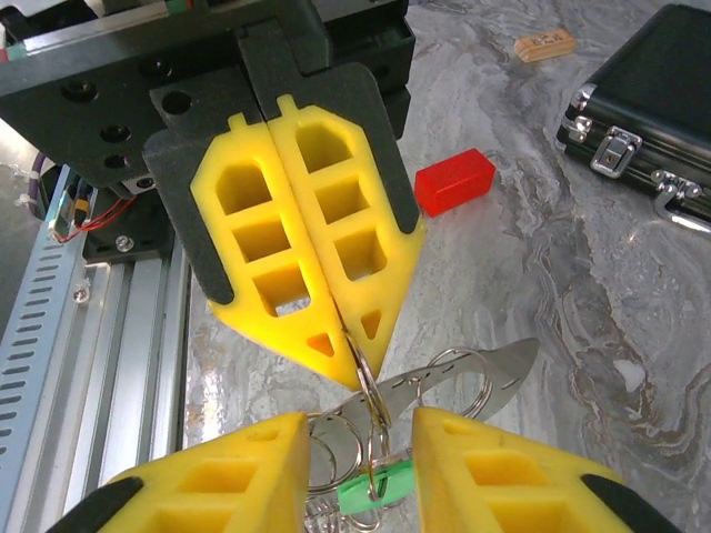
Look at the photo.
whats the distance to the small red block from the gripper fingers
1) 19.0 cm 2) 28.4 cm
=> 2) 28.4 cm
